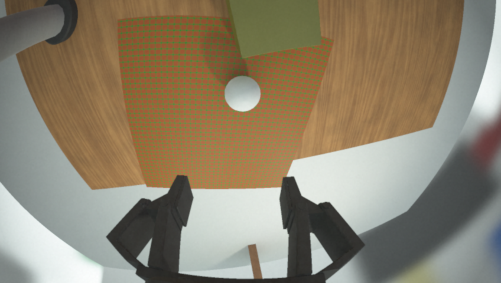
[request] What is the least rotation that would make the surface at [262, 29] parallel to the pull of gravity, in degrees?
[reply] about 90°
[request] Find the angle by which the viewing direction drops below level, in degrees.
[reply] about 51°
